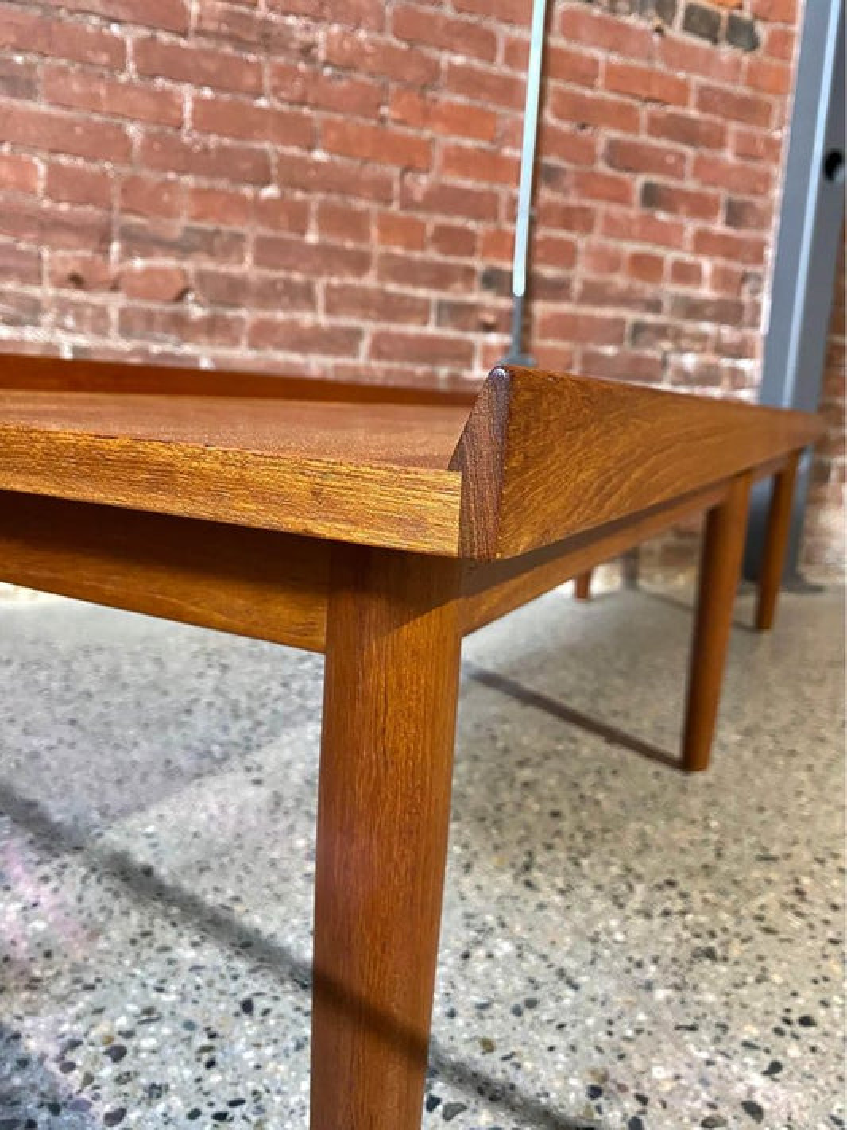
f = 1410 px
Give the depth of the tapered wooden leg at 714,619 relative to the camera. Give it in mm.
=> approx. 1594 mm
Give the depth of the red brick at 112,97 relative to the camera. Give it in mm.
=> approx. 1900 mm
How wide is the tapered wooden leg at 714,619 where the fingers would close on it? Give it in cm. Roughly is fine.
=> approx. 4 cm
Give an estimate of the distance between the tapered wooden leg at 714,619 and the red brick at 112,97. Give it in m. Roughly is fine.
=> approx. 1.06 m
